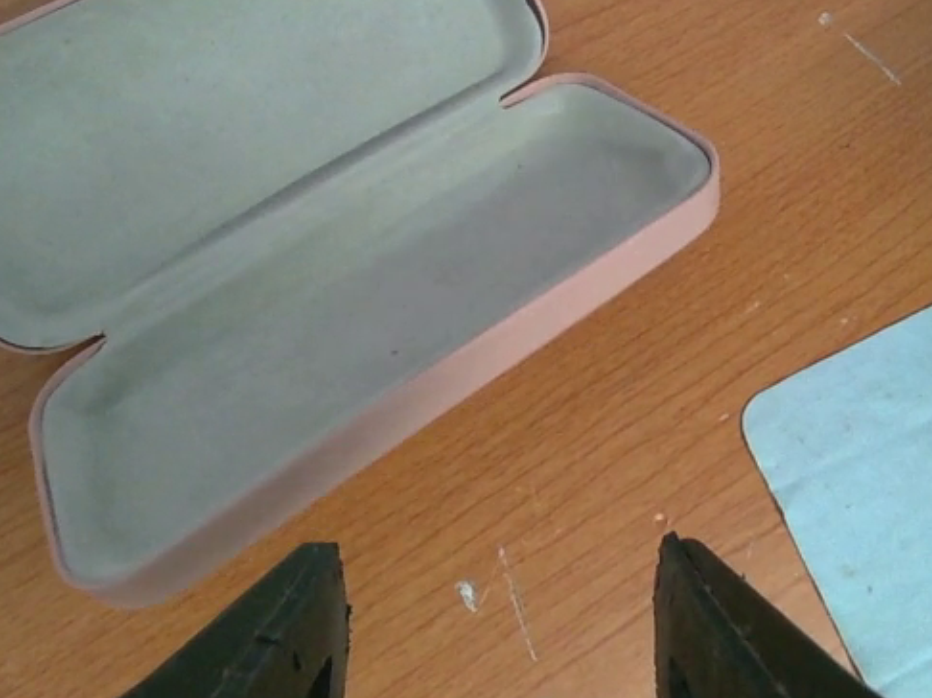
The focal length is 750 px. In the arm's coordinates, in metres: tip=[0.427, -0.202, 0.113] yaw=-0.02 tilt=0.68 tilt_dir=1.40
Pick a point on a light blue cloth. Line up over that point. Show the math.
Light blue cloth: pixel (931, 457)
Spot straight below the gripper: (452, 543)
Error right in the image ≈ 0.136 m
Error up in the image ≈ 0.022 m
Image right, in the arm's axes = (cos(yaw), sin(yaw)) = (cos(-0.02), sin(-0.02)) = (1.000, -0.020)
Image up, in the arm's axes = (-sin(yaw), cos(yaw)) = (0.020, 1.000)
Move = error right × image right + error up × image up = 0.136 × (1.000, -0.020) + 0.022 × (0.020, 1.000) = (0.136, 0.019) m
Target = tip + move = (0.427, -0.202) + (0.136, 0.019) = (0.563, -0.183) m
Length of the move = √(0.136² + 0.019²) = 0.137 m
Lined up already (within 0.02 m)? 0.137 ≥ 0.02, so no
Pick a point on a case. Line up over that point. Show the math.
Case: pixel (267, 167)
Spot straight below the gripper: (452, 543)
Error right in the image ≈ -0.051 m
Error up in the image ≈ 0.097 m
Image right, in the arm's axes = (cos(yaw), sin(yaw)) = (cos(-0.02), sin(-0.02)) = (1.000, -0.020)
Image up, in the arm's axes = (-sin(yaw), cos(yaw)) = (0.020, 1.000)
Move = error right × image right + error up × image up = -0.051 × (1.000, -0.020) + 0.097 × (0.020, 1.000) = (-0.049, 0.098) m
Target = tip + move = (0.427, -0.202) + (-0.049, 0.098) = (0.378, -0.104) m
Length of the move = √((-0.049)² + 0.098²) = 0.110 m
Lined up already (within 0.02 m)? 0.110 ≥ 0.02, so no
